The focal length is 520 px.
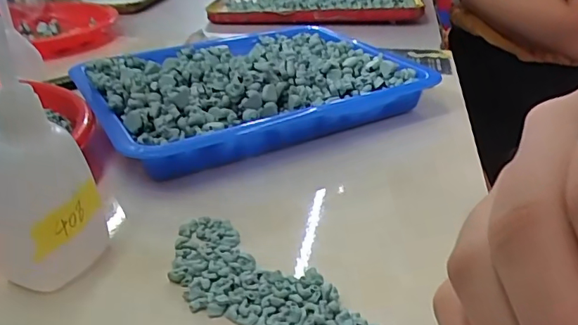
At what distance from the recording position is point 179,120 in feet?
0.918

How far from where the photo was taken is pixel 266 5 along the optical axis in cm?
59.8

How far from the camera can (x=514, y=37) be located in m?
0.683

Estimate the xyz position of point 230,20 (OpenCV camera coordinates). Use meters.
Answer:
(-0.064, -0.156, 0.566)

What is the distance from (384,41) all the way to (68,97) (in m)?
0.362

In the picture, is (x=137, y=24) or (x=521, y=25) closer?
(x=137, y=24)

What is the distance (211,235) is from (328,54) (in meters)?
0.193

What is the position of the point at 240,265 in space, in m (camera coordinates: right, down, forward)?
(-0.020, 0.043, 0.216)

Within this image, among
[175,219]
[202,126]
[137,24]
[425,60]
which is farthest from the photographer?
[137,24]

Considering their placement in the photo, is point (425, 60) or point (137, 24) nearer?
point (425, 60)

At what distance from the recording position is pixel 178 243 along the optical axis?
23.2 centimetres

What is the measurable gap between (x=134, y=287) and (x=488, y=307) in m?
0.146

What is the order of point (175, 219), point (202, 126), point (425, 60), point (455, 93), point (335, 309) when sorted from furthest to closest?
point (425, 60), point (455, 93), point (202, 126), point (175, 219), point (335, 309)

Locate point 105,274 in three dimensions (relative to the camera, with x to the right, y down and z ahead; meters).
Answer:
(-0.076, 0.047, 0.215)

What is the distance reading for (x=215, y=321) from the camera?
192mm

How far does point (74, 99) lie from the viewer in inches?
12.64

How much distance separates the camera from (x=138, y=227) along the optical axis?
246mm

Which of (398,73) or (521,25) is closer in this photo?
(398,73)

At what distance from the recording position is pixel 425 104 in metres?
0.356

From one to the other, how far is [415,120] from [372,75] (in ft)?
0.139

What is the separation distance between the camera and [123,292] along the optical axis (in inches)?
8.03

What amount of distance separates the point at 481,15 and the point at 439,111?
15.21 inches

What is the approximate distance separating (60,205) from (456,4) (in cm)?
66.2
